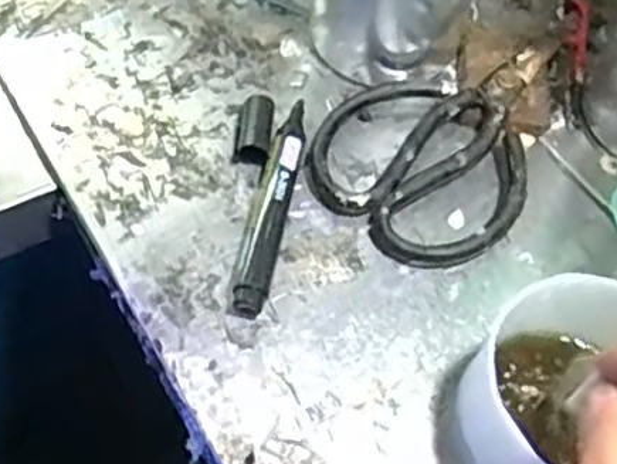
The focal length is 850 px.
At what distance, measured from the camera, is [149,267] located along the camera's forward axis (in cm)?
39.7

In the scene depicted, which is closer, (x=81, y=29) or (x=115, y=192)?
(x=115, y=192)

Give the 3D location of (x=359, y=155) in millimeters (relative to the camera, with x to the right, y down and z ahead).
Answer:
(27, -40, 452)

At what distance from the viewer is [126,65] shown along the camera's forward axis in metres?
0.467

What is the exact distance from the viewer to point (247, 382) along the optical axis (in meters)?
0.372

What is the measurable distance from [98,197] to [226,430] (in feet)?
0.442

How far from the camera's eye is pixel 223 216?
1.369 feet

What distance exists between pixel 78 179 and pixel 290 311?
12.5cm

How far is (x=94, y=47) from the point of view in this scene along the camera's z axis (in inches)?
18.49

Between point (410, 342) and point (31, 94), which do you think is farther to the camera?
point (31, 94)

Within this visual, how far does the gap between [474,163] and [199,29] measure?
0.570 ft

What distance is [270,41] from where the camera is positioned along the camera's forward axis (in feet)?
1.608

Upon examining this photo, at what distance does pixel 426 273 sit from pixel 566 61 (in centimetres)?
17.9

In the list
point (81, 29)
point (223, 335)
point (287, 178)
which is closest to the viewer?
point (223, 335)

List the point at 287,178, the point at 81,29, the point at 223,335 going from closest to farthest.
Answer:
the point at 223,335 < the point at 287,178 < the point at 81,29

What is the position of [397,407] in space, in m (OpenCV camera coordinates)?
(0.039, 0.077, 0.375)

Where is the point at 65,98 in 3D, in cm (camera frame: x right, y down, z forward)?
(-12.9, -7.1, 44.6)

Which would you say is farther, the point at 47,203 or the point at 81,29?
the point at 81,29

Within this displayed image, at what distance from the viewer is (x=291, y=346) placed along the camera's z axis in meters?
0.384

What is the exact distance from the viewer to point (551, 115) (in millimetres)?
477

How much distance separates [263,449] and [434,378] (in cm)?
8.4

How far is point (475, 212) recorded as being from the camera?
1.449 feet
